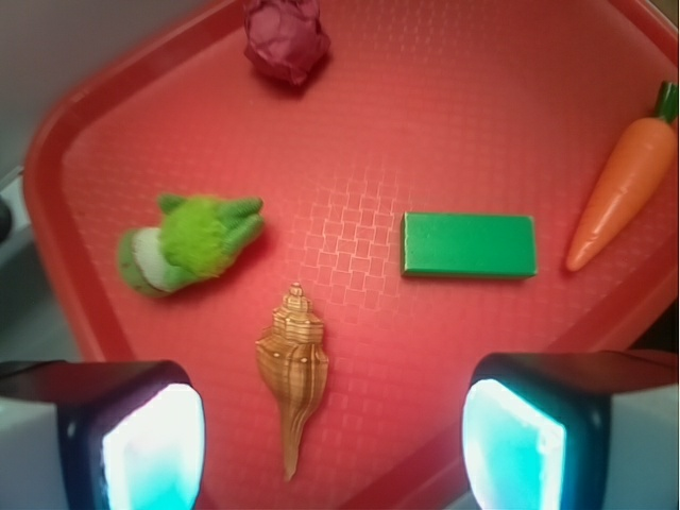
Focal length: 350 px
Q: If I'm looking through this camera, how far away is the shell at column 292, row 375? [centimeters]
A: 14.1 cm
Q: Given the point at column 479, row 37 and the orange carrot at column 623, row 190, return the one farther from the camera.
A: the point at column 479, row 37
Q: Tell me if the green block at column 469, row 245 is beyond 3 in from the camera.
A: yes
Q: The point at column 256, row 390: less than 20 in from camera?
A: yes
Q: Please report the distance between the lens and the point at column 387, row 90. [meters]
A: 0.205 m
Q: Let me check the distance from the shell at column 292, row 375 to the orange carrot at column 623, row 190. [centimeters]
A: 17.7 cm
